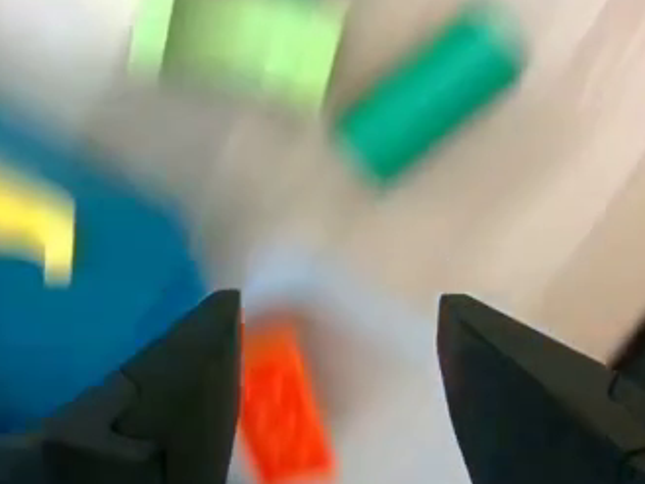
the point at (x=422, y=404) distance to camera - 27.9 cm
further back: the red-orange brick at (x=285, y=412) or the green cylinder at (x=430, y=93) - the red-orange brick
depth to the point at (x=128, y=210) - 22.6 cm
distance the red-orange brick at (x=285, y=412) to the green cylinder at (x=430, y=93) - 13.4 cm
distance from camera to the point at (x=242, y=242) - 24.0 cm
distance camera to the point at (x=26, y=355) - 24.4 cm
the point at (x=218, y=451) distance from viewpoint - 8.5 cm
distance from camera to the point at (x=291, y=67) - 19.3 cm
